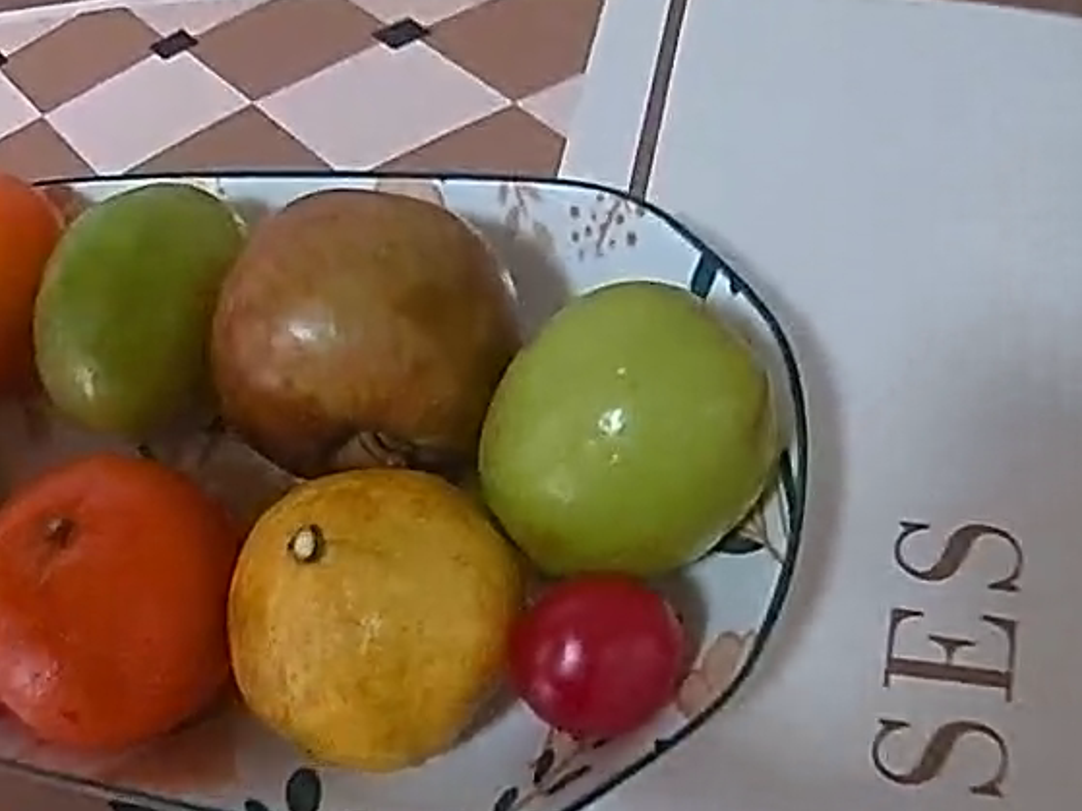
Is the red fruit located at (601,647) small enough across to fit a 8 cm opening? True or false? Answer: true
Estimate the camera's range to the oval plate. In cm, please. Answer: around 23.1 cm
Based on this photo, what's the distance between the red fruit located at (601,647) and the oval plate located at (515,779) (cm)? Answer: around 3.5 cm
